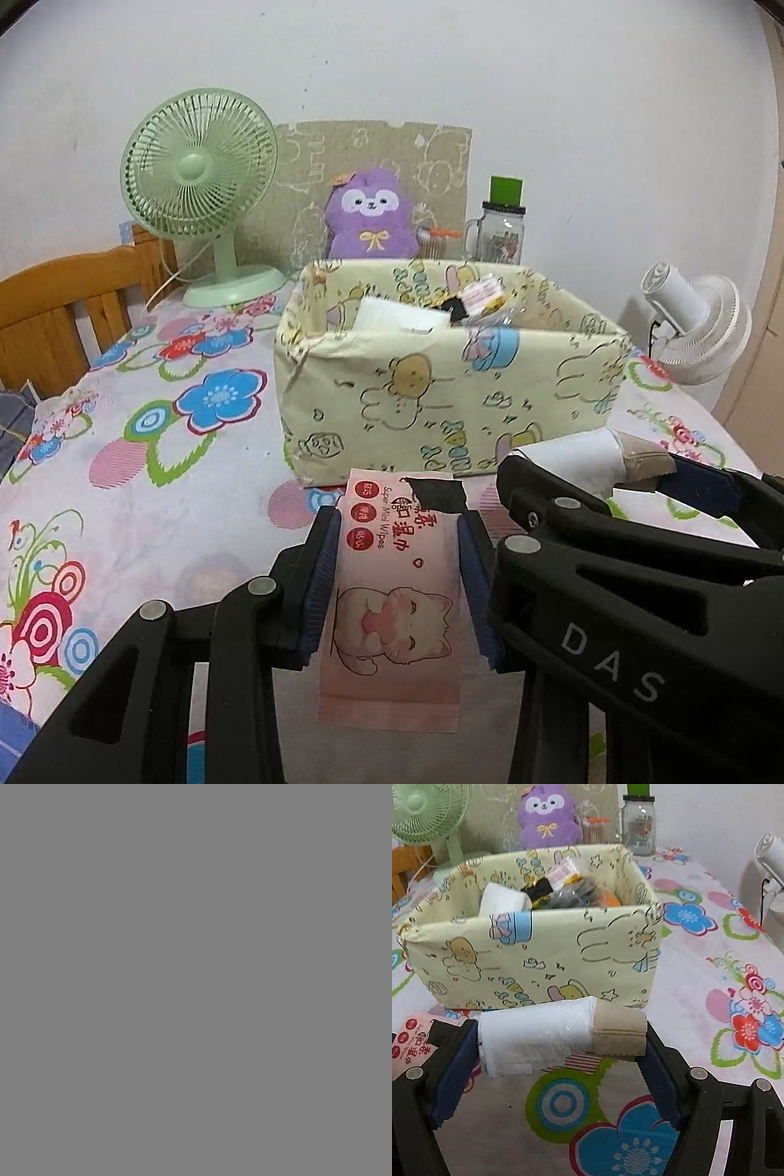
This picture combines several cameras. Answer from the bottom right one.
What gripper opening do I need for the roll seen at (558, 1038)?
The real width of the roll seen at (558, 1038) is roughly 1.1 inches.
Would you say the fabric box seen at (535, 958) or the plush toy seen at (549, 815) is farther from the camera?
Of the fabric box seen at (535, 958) and the plush toy seen at (549, 815), the one with the larger depth is the plush toy.
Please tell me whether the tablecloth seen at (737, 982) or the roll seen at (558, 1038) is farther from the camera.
Between the tablecloth seen at (737, 982) and the roll seen at (558, 1038), the object deeper in the scene is the tablecloth.
